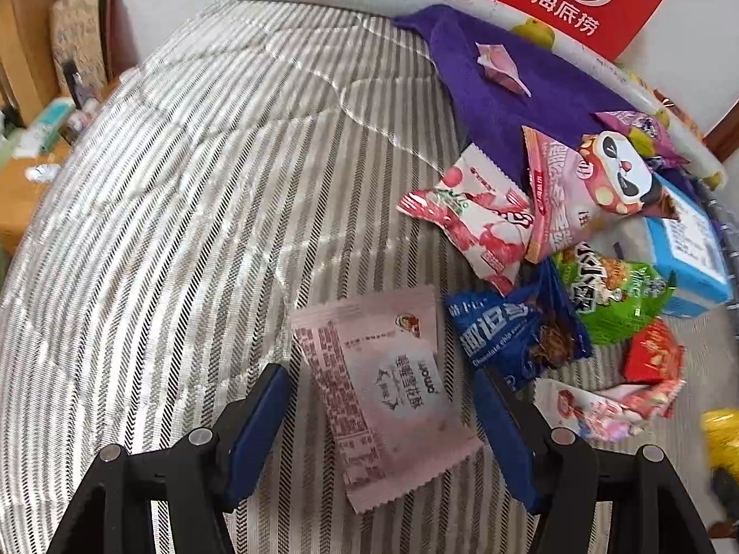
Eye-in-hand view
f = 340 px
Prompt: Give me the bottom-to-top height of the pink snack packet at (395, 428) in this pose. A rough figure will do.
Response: 2 cm

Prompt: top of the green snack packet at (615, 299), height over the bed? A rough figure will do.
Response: 6 cm

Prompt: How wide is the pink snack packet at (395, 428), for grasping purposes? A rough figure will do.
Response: 4 cm

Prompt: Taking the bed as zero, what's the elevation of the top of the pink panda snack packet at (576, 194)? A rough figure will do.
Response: 8 cm

